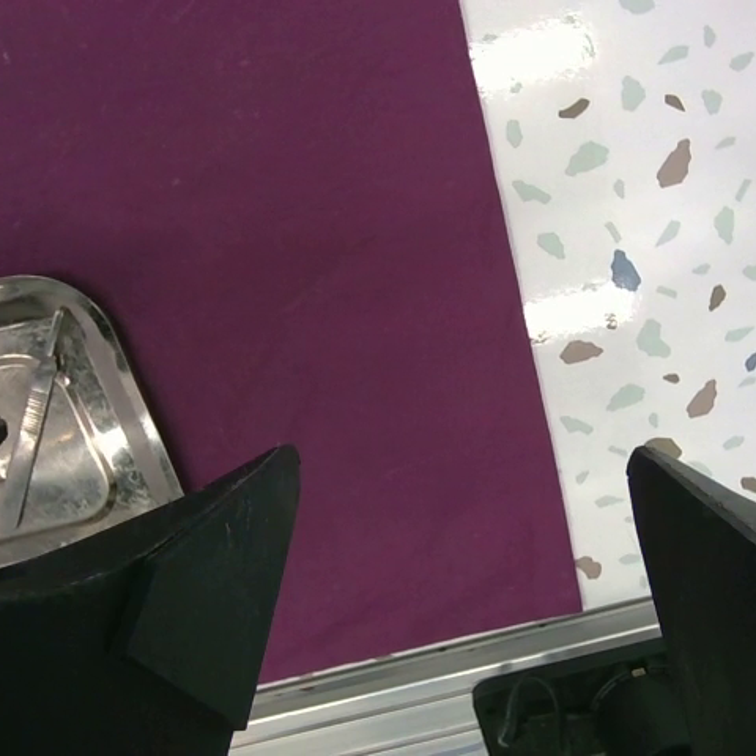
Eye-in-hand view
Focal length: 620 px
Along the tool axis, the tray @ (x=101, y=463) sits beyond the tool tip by 86 millimeters.
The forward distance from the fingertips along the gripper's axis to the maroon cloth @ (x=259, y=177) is 162 millimeters.
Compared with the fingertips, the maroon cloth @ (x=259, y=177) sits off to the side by 91 millimeters left.
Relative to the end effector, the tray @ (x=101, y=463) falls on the left.
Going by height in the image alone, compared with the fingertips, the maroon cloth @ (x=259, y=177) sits higher.
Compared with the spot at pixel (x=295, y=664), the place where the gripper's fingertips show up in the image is higher.
